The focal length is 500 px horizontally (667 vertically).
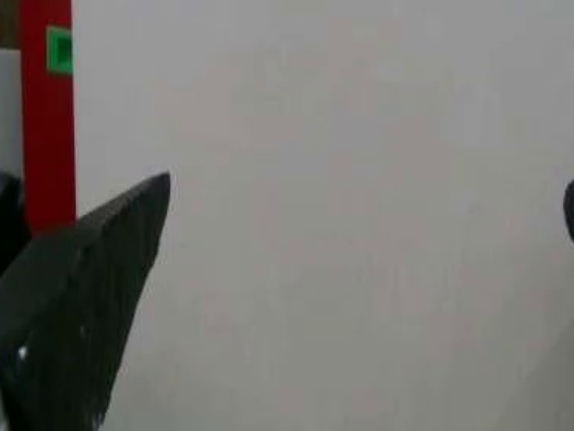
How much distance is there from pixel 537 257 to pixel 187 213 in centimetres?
28.1

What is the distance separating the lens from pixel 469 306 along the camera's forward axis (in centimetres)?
39.0

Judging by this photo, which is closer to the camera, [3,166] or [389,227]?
[389,227]

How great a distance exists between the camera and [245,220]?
0.419 meters

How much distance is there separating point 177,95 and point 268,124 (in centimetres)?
7.8

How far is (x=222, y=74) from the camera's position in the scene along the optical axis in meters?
0.402

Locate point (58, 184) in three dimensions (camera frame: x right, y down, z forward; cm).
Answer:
(-27.2, -2.8, 61.9)

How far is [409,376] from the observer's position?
0.412 meters

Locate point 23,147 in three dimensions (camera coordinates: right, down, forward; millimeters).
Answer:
(-314, -62, 624)

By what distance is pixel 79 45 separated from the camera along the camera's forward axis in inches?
16.80

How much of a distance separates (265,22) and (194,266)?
165 millimetres

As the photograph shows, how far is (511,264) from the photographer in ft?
1.233

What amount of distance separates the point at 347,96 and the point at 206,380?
225mm

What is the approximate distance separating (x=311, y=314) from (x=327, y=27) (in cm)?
17.5

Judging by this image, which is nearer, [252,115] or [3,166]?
[252,115]

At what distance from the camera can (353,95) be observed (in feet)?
1.253

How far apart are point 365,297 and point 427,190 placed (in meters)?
0.083

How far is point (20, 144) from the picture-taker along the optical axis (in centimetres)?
68.3

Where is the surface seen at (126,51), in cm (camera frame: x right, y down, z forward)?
(-13.1, -10.0, 41.8)

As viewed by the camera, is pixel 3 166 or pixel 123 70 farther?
pixel 3 166

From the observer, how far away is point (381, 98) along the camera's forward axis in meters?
0.378
